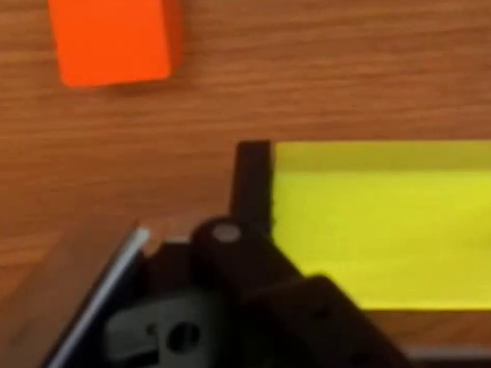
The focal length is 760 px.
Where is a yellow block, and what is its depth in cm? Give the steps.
Pixel: (427, 219)
Edge pixels: (423, 141), (423, 309)
Apparent size = 309 - 141 = 168 px
Real size ≈ 3.4 cm
Depth = focal length × real size / apparent size = 760 × 3.4 / 168 = 15.4 cm
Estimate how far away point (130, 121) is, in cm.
24.5
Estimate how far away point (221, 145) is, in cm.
24.6
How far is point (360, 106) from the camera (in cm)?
24.1
